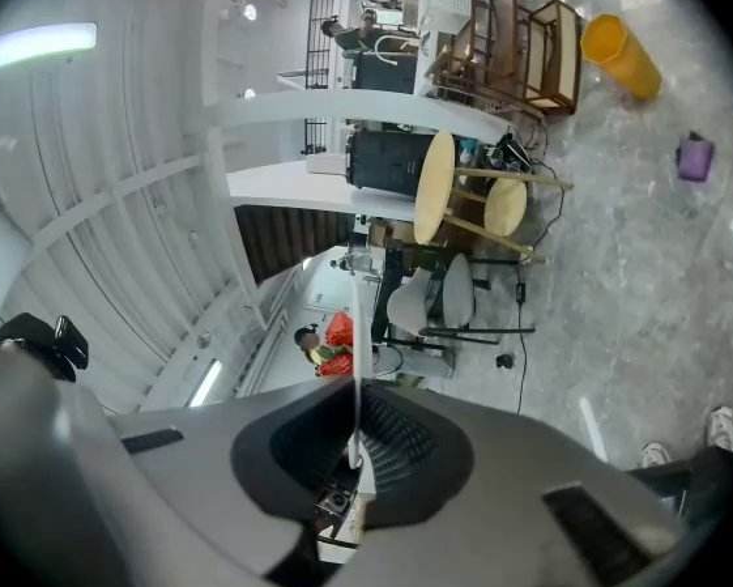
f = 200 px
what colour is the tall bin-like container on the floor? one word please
yellow
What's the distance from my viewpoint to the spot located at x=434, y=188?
0.81 meters.
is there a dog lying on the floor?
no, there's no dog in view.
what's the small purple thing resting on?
the grey floor
